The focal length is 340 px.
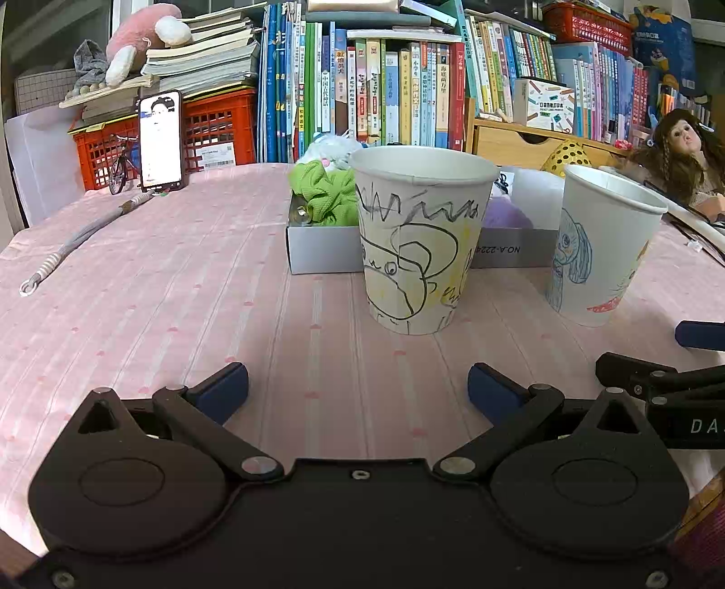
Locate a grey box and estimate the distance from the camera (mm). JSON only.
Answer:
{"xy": [322, 247], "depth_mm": 220}

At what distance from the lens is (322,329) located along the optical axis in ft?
0.61

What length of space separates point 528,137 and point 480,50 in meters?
0.19

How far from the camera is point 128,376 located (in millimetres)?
144

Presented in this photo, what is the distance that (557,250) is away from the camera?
7.57 inches

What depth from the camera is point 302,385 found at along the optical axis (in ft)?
0.49

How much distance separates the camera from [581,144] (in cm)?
52.6

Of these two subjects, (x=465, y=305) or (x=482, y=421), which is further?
(x=465, y=305)

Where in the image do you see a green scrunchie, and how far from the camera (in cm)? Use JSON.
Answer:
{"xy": [329, 197], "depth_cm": 24.8}

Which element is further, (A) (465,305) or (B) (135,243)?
(B) (135,243)

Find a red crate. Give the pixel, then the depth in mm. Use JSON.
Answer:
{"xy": [206, 132], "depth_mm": 474}

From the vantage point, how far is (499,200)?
0.26m

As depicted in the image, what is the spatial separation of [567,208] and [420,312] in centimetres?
11.1

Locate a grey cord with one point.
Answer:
(77, 236)

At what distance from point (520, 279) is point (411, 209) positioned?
0.13m

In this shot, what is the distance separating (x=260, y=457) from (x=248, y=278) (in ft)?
0.58

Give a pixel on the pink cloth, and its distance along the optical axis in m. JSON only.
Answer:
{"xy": [181, 295], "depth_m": 0.209}

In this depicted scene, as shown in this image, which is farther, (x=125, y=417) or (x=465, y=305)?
(x=465, y=305)

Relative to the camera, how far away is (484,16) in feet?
1.53

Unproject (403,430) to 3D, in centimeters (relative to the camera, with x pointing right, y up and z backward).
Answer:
(1.8, -6.0, -13.1)

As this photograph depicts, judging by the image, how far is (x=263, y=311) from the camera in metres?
0.20

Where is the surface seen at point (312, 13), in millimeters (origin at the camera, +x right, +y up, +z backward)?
(-80, 449, -422)
